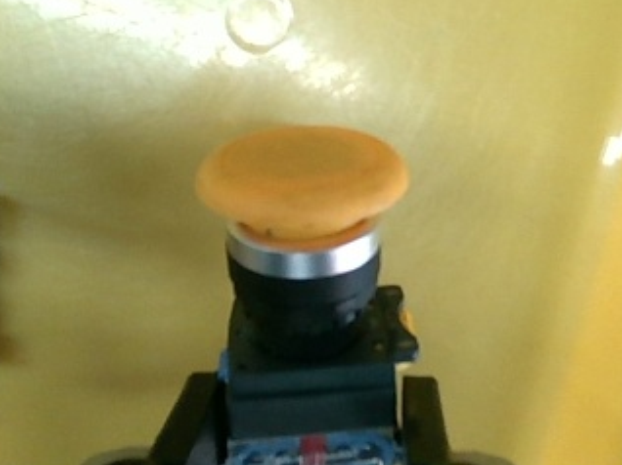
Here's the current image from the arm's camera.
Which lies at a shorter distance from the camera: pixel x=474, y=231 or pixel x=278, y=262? Pixel x=278, y=262.
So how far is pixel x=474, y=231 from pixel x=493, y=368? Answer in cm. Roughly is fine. 4cm.
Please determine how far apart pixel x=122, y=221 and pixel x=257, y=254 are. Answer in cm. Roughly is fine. 7cm.
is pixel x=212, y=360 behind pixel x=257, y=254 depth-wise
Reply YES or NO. YES.
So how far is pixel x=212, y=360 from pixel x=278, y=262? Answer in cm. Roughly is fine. 8cm.
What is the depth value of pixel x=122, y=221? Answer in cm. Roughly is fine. 19cm.
